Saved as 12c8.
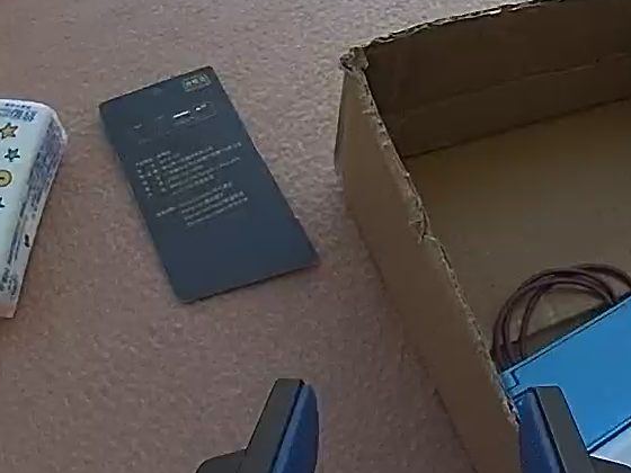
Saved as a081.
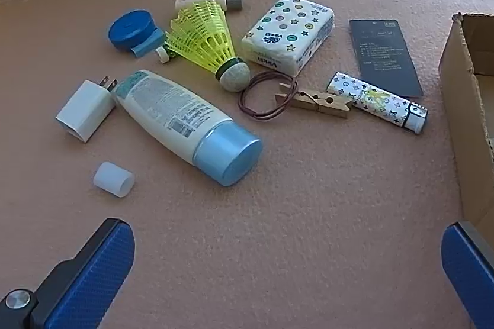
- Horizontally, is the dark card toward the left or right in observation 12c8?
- Left.
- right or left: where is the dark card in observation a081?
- Right.
